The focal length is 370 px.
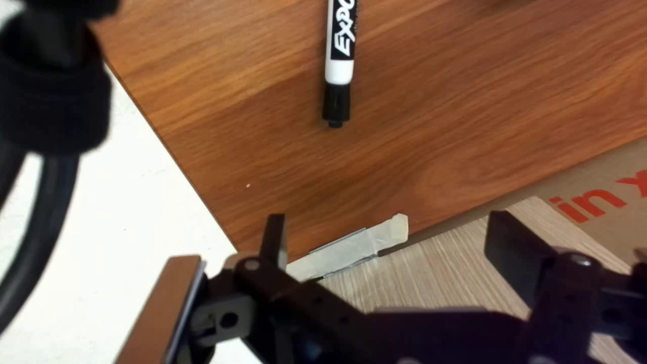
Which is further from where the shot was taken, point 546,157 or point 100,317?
point 100,317

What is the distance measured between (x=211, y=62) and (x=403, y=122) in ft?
0.42

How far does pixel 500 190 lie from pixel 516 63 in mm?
91

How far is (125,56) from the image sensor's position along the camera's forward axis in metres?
0.22

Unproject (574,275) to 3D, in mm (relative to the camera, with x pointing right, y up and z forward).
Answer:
(67, -25, 99)

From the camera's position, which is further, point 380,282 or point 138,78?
point 380,282

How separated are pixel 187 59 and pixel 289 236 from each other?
0.14 metres

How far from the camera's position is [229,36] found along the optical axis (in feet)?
0.71

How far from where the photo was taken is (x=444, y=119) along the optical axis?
251 millimetres

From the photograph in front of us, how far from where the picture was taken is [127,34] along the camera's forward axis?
0.21 meters

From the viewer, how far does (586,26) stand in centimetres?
23.2

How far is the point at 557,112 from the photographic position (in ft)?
0.84

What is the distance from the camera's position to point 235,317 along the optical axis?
0.11 m

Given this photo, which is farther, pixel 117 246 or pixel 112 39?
pixel 117 246

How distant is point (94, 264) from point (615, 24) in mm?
1324

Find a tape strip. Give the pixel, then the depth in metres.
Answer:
[349, 249], 0.287 metres

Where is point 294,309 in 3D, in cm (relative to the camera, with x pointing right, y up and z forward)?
(-0.7, -3.0, 8.9)

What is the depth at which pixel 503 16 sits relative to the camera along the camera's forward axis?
0.23 meters

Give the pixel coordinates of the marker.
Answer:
[341, 50]
